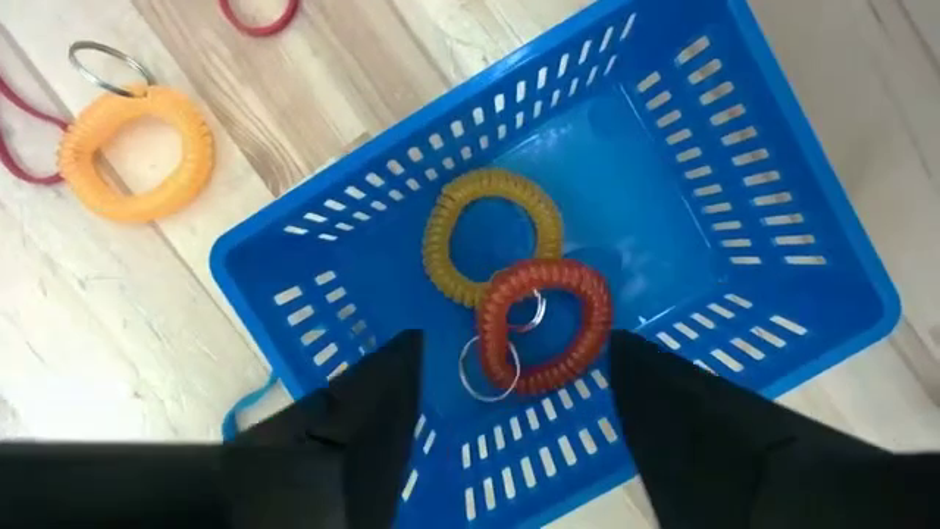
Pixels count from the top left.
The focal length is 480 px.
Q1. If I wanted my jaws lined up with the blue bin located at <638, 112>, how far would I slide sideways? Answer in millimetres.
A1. 50 millimetres to the right

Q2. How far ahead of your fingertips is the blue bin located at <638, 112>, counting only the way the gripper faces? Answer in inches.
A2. 3.4 inches

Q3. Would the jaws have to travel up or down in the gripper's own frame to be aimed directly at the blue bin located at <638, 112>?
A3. up

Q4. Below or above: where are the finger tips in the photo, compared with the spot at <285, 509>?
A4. above

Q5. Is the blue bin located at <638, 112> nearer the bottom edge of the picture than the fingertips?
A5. no

